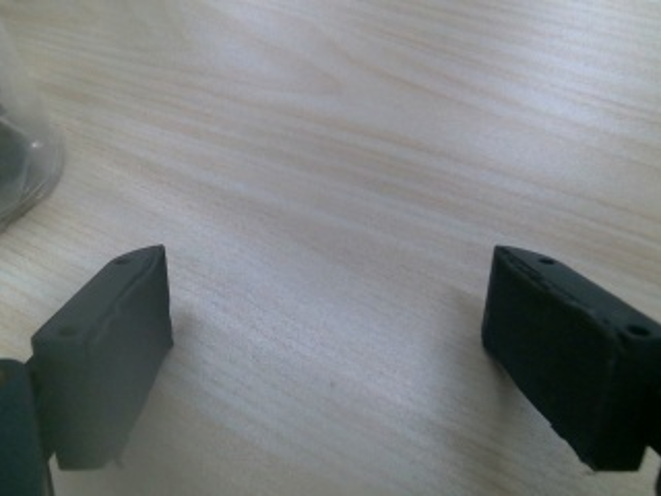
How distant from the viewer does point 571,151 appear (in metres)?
0.146

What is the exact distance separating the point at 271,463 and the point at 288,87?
11.6cm

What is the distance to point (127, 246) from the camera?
119 millimetres

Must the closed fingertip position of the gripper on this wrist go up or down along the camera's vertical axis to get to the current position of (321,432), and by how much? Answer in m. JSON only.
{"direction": "down", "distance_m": 0.035}

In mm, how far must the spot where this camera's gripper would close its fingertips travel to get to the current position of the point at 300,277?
8

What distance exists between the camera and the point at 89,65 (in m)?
0.154

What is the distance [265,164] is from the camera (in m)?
0.136

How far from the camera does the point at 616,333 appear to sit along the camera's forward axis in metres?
0.065

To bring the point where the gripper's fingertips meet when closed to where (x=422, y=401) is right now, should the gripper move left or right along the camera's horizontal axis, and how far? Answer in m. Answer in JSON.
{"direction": "right", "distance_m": 0.023}

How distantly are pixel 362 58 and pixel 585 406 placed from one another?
13.2 cm

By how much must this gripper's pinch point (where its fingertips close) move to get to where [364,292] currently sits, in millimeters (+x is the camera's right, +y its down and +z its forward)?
(10, 5, 5)

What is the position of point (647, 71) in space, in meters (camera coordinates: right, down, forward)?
(0.110, -0.062, 0.167)

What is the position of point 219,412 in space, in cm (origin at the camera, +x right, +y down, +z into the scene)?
(-2.5, 3.7, 10.0)

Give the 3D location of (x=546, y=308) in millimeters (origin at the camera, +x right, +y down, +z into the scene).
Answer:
(35, 10, 77)

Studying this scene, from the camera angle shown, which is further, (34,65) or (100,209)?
(34,65)

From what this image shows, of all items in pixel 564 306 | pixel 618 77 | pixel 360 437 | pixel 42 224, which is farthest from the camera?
pixel 618 77

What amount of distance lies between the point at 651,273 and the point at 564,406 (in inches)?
2.87

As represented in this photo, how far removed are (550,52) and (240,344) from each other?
0.150m

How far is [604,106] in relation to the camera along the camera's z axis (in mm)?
156

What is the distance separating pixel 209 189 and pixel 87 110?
5.5cm

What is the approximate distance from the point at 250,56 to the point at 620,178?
12.6cm

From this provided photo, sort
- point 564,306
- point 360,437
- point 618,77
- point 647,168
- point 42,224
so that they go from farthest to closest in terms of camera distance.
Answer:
point 618,77, point 647,168, point 42,224, point 360,437, point 564,306

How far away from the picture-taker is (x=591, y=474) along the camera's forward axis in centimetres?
10.1

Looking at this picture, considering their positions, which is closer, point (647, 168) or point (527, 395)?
point (527, 395)

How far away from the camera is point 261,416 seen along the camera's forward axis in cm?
10.0

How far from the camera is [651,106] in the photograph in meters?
0.158

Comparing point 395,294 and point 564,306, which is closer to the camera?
point 564,306
